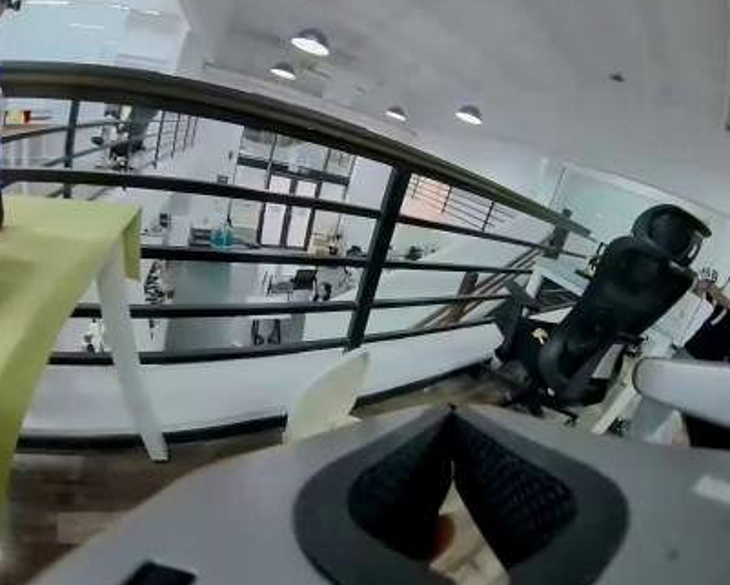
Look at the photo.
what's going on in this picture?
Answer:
it's a tilted view from an upper floor of a bright office, with a black railing overlooking the level below, a black mesh office chair on the right and a table with a yellow-green cover on the left.
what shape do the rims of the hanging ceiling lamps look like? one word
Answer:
round
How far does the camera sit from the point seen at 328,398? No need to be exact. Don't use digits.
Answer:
fifty-one centimetres
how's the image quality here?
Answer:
a bit soft and blurry
